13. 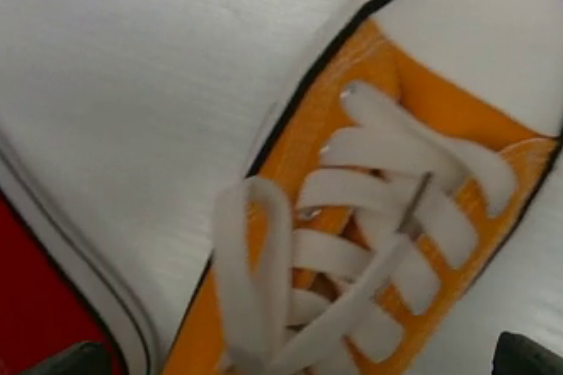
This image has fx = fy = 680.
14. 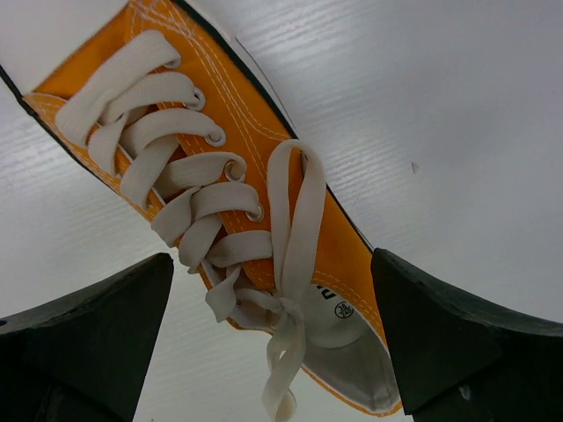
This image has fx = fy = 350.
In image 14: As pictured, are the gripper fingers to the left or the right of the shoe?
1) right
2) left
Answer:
1) right
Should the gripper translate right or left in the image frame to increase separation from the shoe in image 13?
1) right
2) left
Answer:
2) left
